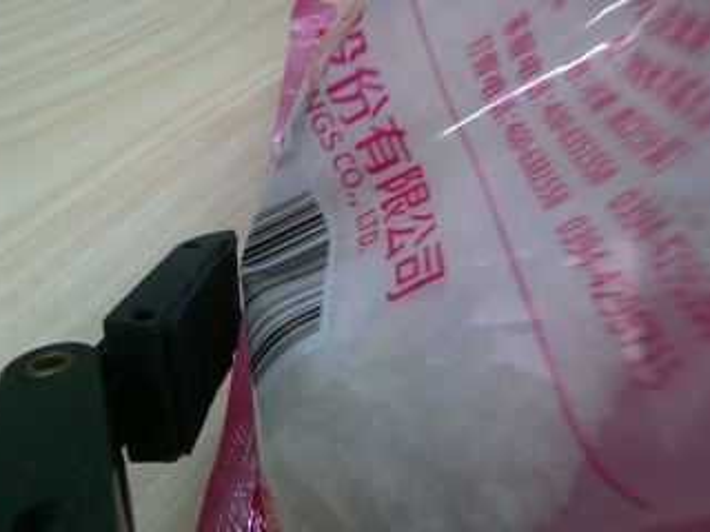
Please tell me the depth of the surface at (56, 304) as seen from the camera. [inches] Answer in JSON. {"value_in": 4.8}
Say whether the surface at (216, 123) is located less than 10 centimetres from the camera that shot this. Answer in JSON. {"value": false}
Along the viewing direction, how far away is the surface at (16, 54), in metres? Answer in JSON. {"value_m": 0.166}
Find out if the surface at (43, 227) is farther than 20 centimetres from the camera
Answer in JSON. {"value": false}
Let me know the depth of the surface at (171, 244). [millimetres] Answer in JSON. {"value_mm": 139}
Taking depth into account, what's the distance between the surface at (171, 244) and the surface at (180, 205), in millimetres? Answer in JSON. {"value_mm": 15}
